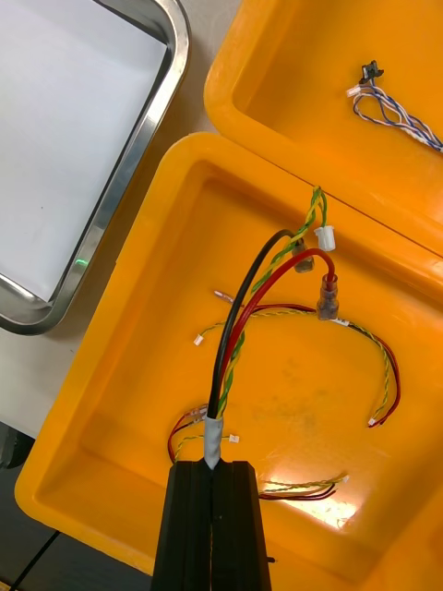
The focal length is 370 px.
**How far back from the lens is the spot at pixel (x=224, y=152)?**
0.202 m from the camera.

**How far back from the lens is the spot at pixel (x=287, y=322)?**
0.290 m from the camera.

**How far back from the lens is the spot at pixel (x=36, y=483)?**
0.267 m from the camera.

